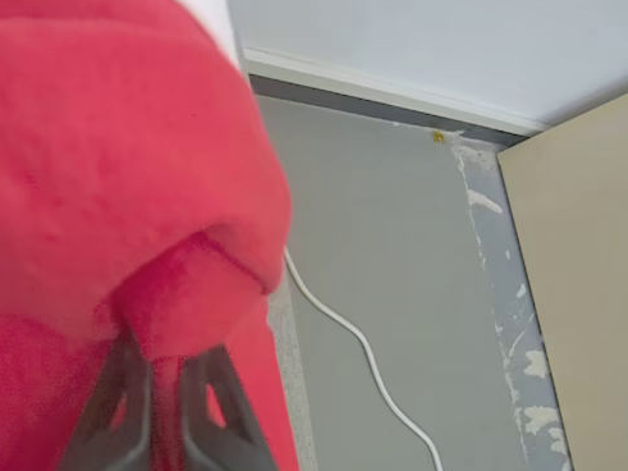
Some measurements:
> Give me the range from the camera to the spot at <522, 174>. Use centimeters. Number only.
101.8
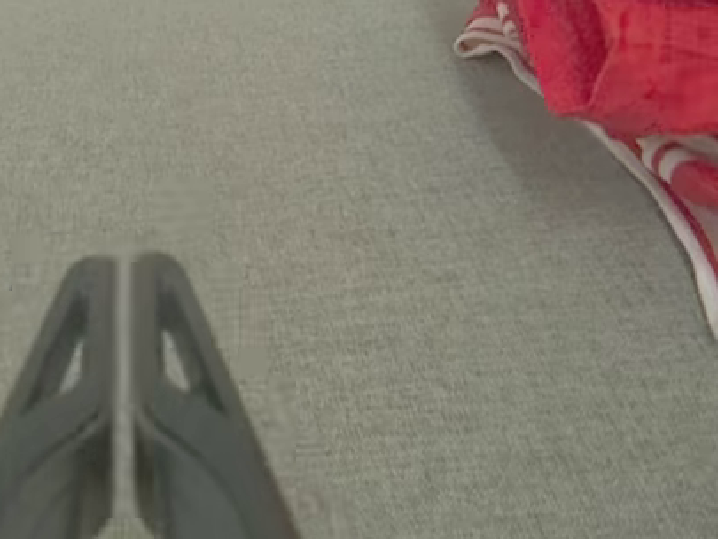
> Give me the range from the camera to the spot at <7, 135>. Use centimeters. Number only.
28.4
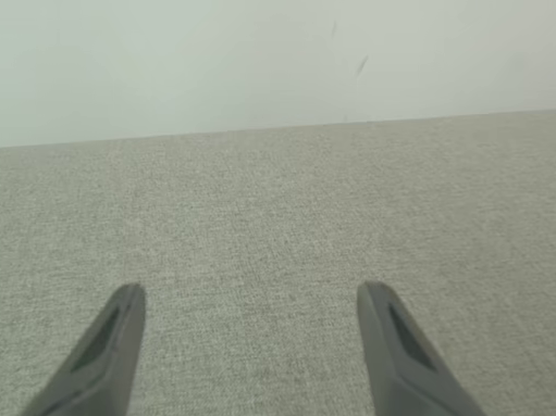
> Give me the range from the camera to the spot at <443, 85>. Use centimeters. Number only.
61.8
